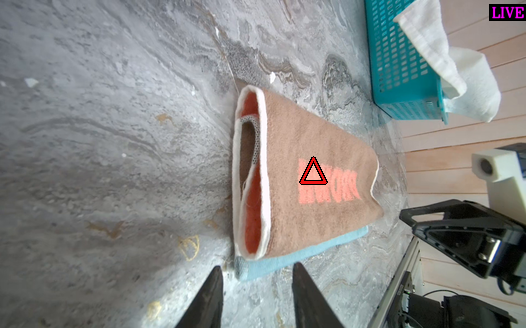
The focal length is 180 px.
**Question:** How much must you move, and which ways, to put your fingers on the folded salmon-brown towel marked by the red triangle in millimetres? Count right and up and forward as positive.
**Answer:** [+53, +9, +91]

